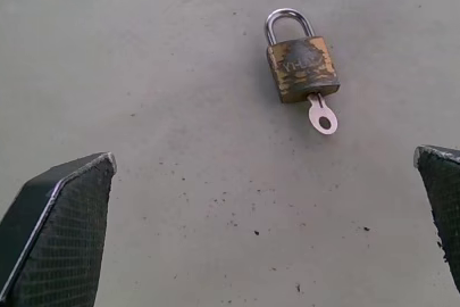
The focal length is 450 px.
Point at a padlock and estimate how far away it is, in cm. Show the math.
Pixel: (301, 64)
Endpoints: (275, 80), (331, 62)
Size in the image = √((331 - 275)² + (80 - 62)²) = 59 px
Actual size ≈ 2.4 cm
Depth = focal length · actual size / size in the image = 450 · 2.4 / 59 = 18.3 cm
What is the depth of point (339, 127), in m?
0.177
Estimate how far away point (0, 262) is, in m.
0.061
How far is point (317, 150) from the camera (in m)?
0.174
